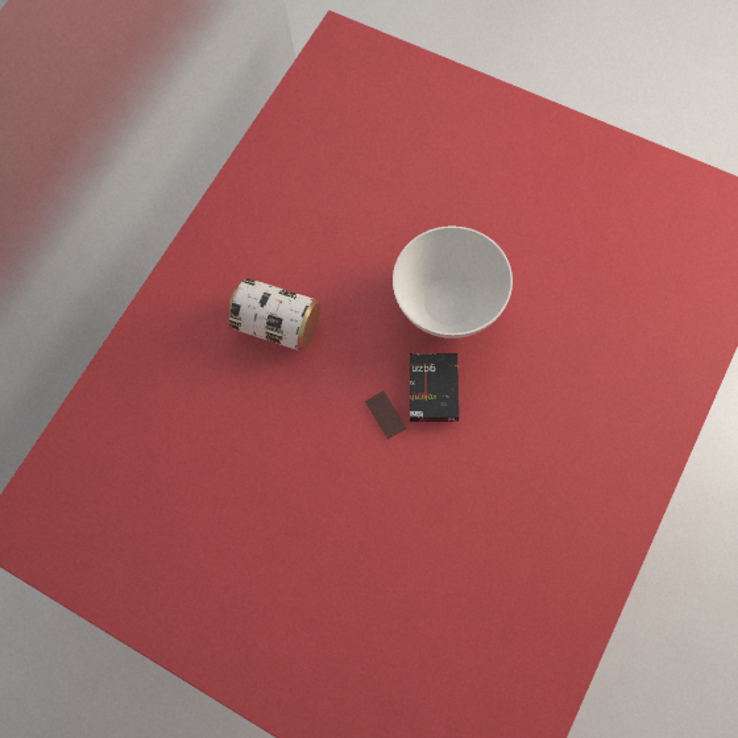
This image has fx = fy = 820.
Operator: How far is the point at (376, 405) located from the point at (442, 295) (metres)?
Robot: around 0.19m
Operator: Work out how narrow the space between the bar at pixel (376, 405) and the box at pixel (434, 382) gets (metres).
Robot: around 0.01m
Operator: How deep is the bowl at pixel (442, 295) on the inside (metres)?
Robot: around 0.07m
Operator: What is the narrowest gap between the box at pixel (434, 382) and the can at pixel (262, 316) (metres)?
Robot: around 0.14m
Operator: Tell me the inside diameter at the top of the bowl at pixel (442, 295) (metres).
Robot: around 0.15m
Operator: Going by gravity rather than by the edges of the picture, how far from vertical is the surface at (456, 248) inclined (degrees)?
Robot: around 29 degrees
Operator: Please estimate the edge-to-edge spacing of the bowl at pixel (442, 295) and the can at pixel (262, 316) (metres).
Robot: around 0.11m
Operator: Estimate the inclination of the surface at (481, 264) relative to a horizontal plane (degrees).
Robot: around 57 degrees
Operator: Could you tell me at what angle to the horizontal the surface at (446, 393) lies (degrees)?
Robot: around 0 degrees
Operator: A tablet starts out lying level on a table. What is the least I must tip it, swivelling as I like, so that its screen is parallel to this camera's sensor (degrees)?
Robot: around 19 degrees
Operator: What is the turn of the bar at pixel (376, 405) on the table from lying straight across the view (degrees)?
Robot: around 60 degrees
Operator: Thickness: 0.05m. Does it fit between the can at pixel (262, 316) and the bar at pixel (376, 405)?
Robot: yep
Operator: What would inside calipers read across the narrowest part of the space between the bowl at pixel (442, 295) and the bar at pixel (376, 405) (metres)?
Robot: around 0.10m
